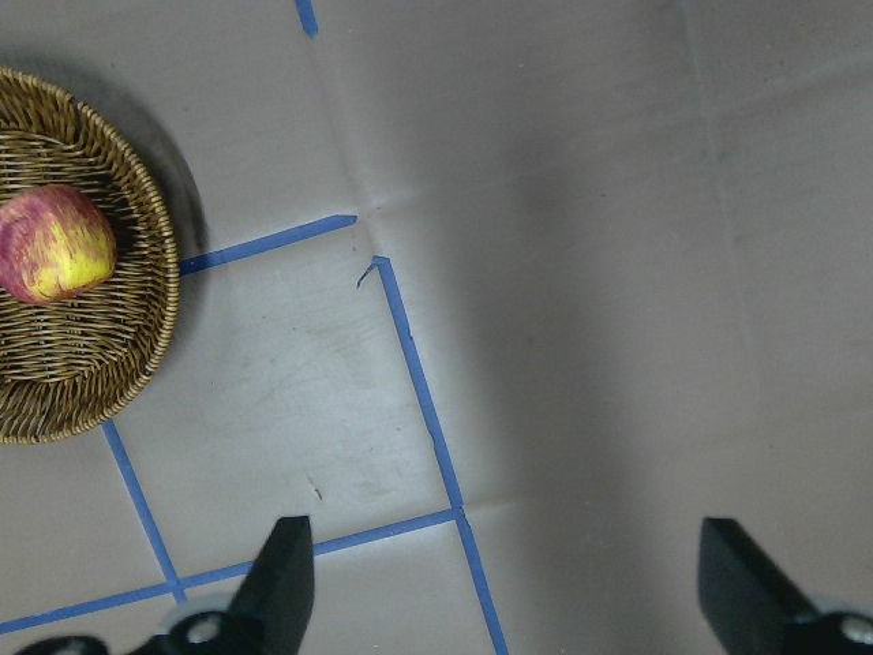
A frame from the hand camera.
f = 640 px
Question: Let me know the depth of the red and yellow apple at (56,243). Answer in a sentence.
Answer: From the viewpoint of this photo, the red and yellow apple at (56,243) is 15.3 inches away.

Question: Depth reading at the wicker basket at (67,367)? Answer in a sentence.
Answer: Judging by eye, the wicker basket at (67,367) is 18.4 inches from the camera.

